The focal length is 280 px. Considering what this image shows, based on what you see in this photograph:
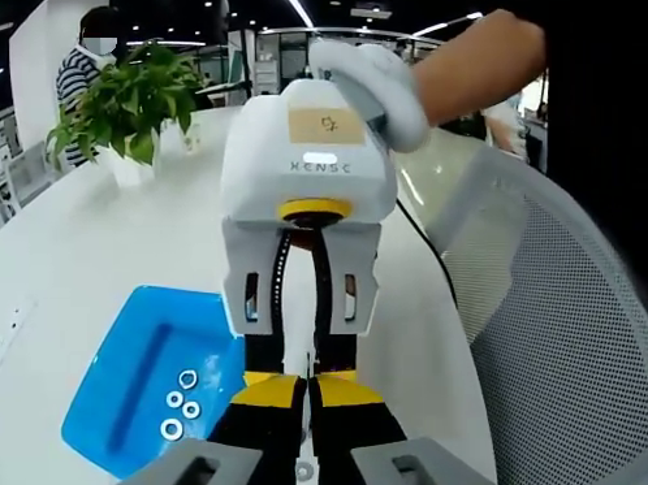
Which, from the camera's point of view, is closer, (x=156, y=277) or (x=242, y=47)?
(x=156, y=277)

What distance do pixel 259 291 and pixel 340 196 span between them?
3.11 inches

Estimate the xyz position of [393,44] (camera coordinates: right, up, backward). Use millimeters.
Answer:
(1587, 4288, -4707)

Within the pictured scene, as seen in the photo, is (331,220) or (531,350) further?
(531,350)

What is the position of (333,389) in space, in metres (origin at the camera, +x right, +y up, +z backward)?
(0.004, -0.055, -0.093)

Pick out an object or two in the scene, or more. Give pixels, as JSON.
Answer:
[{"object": "mesh chair", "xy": [586, 355]}]

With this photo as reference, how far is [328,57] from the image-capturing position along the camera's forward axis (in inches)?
3.53

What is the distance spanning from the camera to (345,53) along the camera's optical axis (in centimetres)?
8.7

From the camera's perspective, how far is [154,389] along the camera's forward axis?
0.182 meters

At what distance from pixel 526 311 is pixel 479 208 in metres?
0.164

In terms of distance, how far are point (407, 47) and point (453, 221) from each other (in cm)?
625.1

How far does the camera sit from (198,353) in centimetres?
22.1

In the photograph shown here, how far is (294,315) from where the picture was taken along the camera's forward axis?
269 mm

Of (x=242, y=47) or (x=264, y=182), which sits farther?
(x=242, y=47)

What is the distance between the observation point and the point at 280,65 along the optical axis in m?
5.261

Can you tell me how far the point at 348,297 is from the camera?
5.89 inches

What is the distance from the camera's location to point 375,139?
0.092 meters

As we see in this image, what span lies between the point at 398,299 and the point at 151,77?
0.619 m
